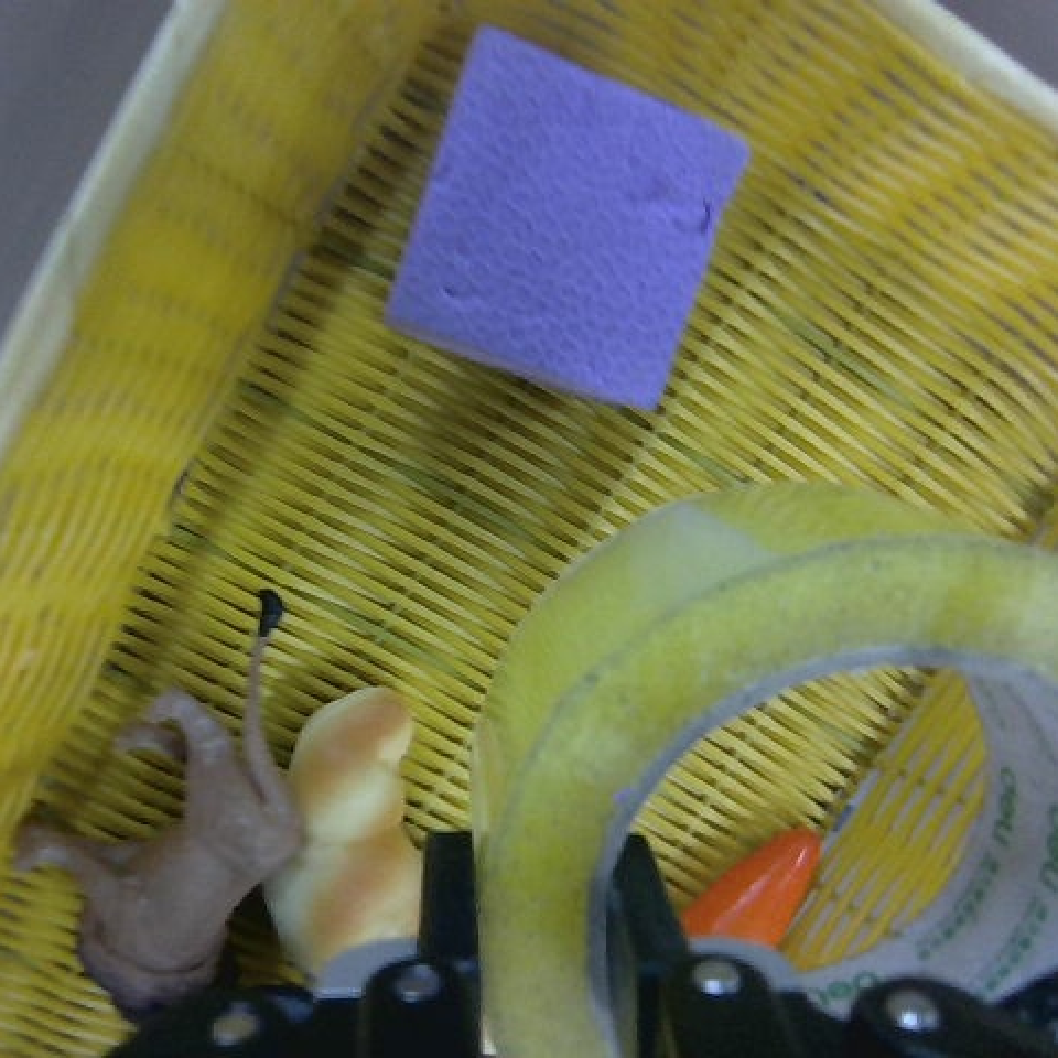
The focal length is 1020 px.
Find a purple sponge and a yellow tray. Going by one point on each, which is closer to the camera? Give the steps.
Purple sponge: at (558, 247), depth ~ 21.3 cm
Yellow tray: at (206, 428), depth ~ 27.6 cm
Depths: 21.3 < 27.6
Closer to the camera: purple sponge
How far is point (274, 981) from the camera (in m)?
0.299
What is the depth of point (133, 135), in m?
0.207
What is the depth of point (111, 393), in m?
0.237
